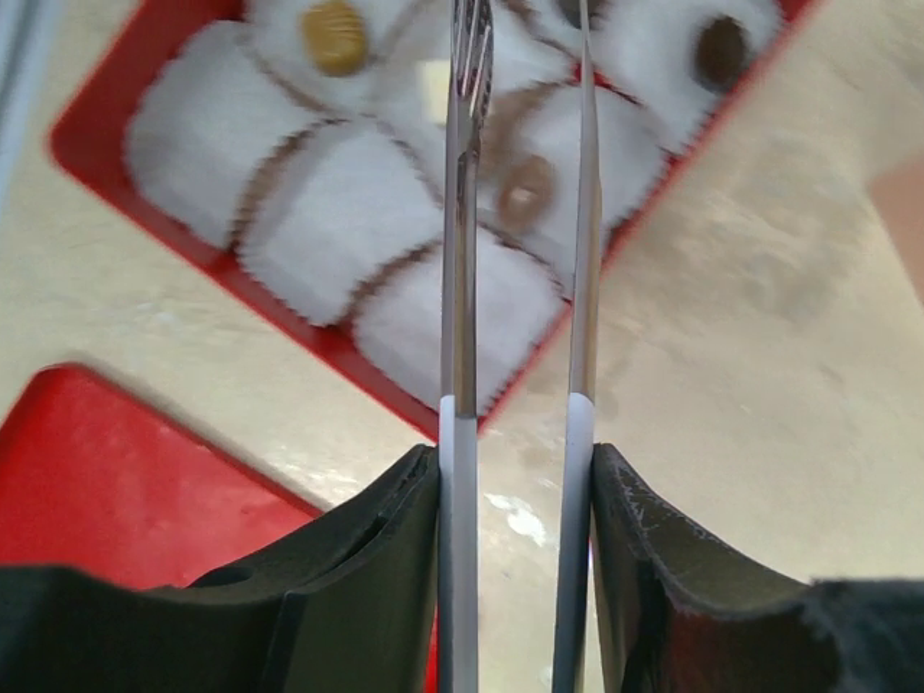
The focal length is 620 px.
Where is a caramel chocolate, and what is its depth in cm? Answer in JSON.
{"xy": [526, 191], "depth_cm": 28.5}
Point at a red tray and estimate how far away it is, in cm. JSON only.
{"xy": [88, 130], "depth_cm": 24.0}
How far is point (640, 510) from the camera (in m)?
0.099
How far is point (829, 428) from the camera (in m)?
0.326
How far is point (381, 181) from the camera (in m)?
0.287
